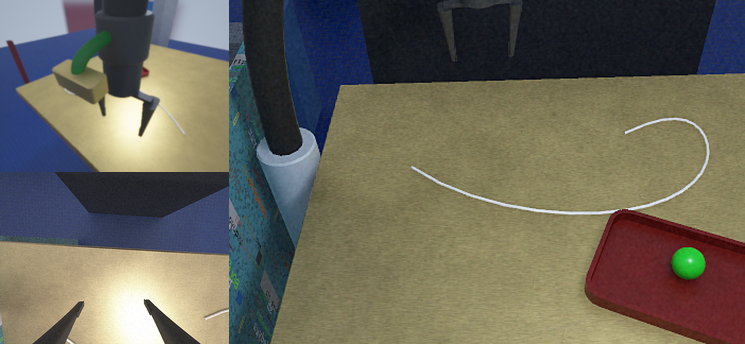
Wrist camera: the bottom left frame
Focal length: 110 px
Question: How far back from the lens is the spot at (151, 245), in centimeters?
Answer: 116.7 centimeters.

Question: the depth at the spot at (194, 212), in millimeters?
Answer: 1122 millimeters.

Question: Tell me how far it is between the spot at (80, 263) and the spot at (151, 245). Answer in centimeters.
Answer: 105.3 centimeters.

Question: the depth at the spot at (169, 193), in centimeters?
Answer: 58.2 centimeters.

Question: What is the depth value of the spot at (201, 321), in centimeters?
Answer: 26.0 centimeters.

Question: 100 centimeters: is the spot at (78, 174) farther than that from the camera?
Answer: Nope.

